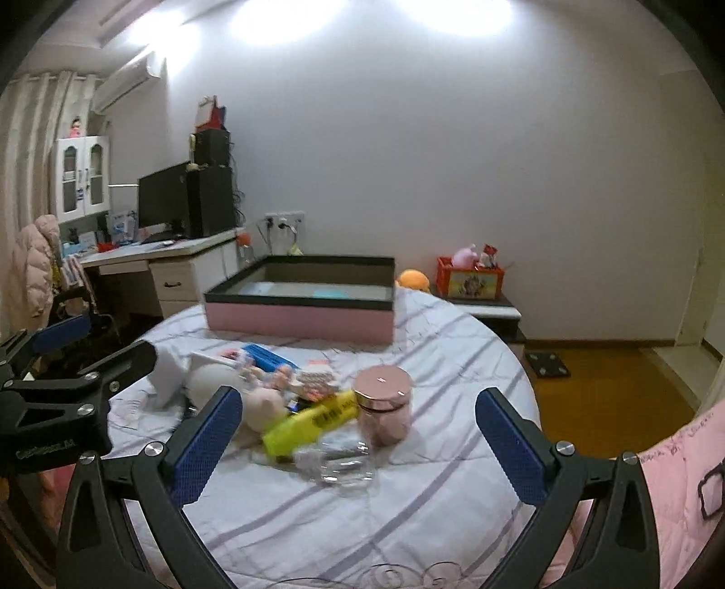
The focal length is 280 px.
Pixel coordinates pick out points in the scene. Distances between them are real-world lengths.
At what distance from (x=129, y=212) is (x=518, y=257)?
2.715m

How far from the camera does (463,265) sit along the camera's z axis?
4.184 feet

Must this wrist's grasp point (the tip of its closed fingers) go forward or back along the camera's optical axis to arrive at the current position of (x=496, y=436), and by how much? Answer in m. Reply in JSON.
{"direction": "back", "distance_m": 0.046}

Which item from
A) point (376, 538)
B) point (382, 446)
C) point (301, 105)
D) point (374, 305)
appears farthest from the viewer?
point (301, 105)

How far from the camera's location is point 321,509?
0.485 ft

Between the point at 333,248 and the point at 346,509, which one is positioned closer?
the point at 346,509

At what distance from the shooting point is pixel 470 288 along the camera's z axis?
4.190 ft

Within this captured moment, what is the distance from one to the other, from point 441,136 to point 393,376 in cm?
141.2

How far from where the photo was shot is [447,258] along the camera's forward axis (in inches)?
56.68

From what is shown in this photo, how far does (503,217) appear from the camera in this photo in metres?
1.306

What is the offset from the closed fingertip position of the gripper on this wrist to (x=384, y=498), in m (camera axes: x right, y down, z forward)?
(0.017, 0.089, 0.027)

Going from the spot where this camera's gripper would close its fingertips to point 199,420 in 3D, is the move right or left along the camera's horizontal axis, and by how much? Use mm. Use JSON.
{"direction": "left", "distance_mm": 53}

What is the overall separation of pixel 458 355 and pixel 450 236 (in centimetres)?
122.5

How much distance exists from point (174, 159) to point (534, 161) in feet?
7.230

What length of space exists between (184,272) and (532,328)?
1.961m

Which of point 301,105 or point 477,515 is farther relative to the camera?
point 301,105

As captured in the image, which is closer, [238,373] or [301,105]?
[238,373]

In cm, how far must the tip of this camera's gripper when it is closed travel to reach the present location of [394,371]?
9.3

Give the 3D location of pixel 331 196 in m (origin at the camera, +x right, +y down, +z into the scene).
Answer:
(-0.131, -0.598, 1.383)

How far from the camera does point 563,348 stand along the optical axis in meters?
1.541

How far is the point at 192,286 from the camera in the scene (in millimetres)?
1088

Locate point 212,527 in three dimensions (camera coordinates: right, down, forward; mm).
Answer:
(-95, 142, 123)

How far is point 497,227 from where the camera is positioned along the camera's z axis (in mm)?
1334

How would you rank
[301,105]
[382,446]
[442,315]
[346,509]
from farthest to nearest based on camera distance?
[301,105]
[442,315]
[382,446]
[346,509]

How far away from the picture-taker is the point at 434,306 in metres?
0.451

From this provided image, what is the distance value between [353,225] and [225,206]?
703mm

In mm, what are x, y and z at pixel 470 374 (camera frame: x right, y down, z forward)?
(123, 70, 280)
